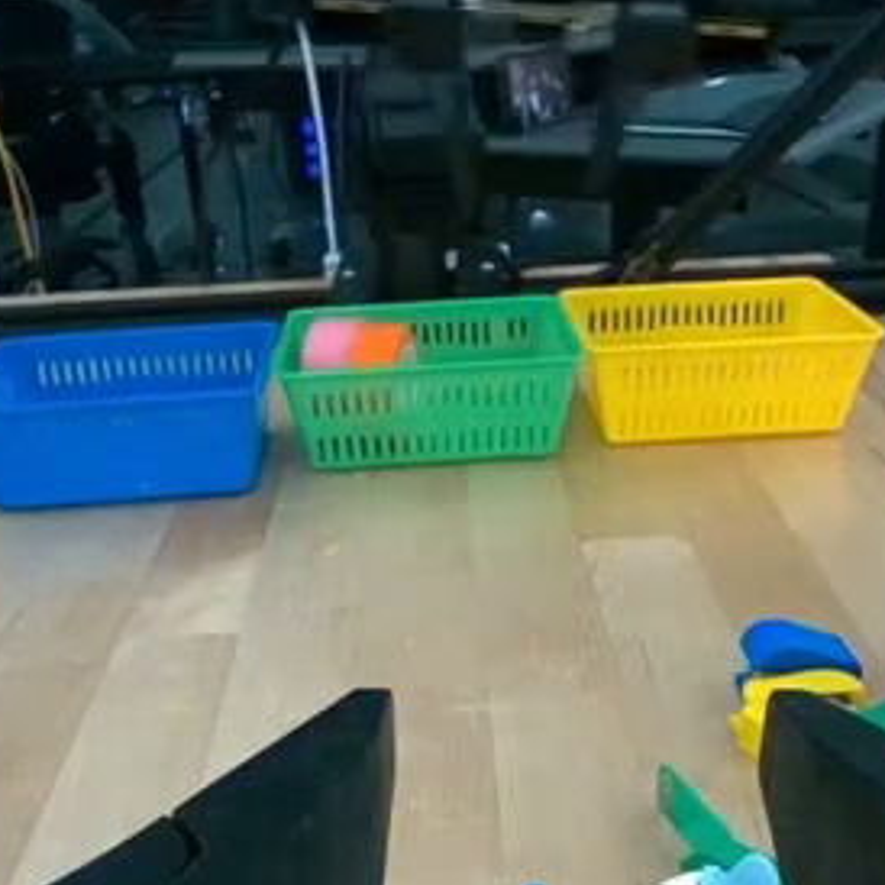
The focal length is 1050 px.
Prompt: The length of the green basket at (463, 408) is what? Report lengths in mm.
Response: 138

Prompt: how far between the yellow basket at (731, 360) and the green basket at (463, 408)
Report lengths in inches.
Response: 5.3

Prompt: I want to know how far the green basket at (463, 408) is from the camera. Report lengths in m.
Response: 0.507

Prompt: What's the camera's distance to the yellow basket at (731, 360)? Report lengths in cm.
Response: 51.7

